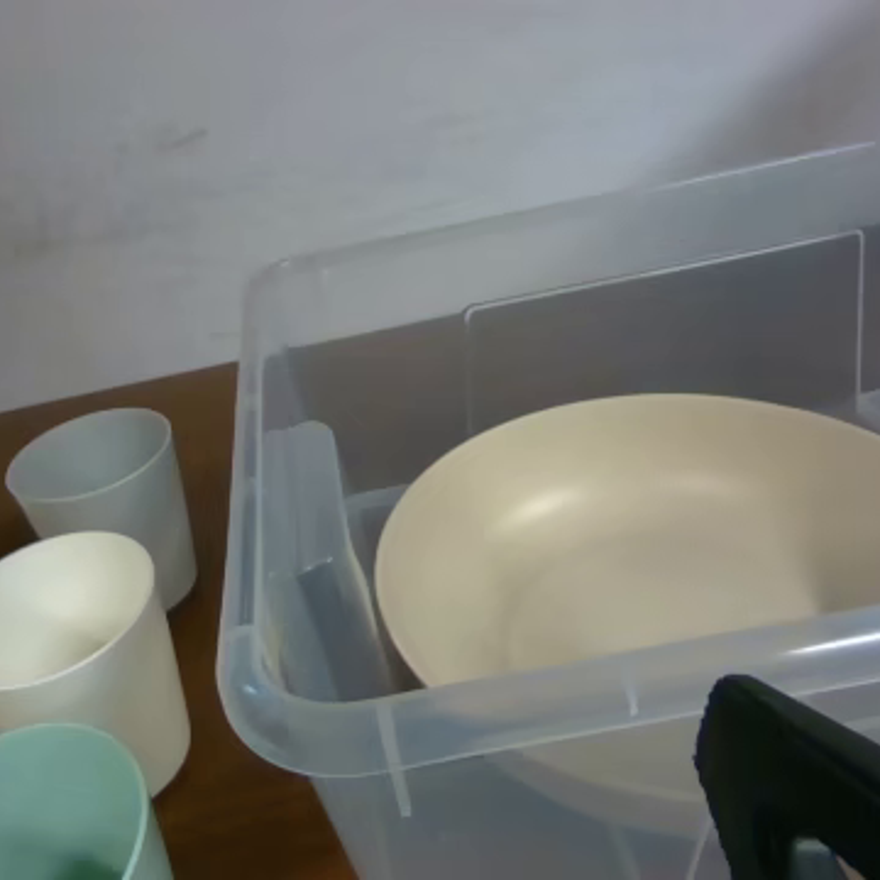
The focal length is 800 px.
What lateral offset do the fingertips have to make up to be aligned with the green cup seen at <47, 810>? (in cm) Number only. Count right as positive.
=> -8.2
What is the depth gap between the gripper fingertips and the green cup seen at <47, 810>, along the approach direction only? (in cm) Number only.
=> 9.0
